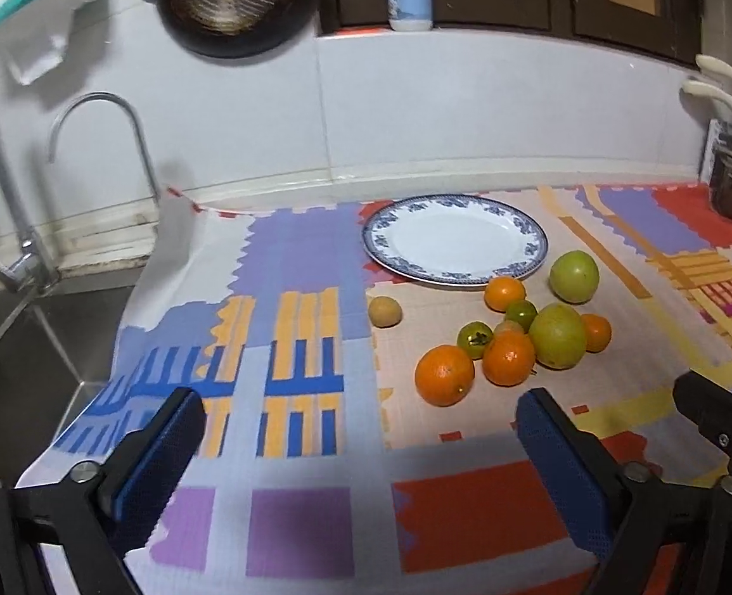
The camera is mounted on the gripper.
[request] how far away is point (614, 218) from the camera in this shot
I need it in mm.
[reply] 480
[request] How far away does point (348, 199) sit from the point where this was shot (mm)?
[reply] 538
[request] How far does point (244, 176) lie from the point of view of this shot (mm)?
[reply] 521
